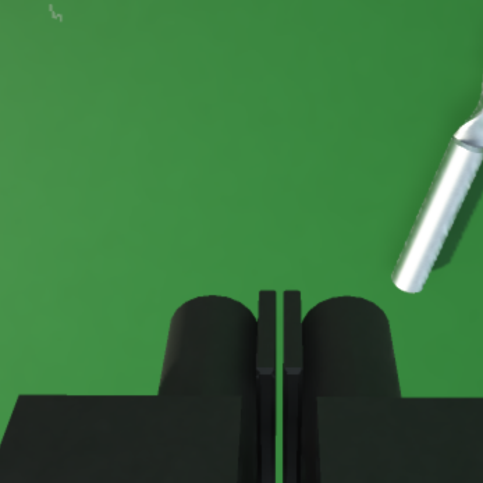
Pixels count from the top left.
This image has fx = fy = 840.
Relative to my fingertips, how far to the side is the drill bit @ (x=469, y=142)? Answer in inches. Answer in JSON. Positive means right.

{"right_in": 2.2}

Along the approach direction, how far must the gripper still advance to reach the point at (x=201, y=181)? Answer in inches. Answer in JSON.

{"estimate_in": 6.1}

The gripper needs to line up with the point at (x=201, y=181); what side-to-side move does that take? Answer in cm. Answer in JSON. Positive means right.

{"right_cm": -2.5}

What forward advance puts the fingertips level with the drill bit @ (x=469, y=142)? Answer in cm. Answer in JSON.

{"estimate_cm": 14.8}

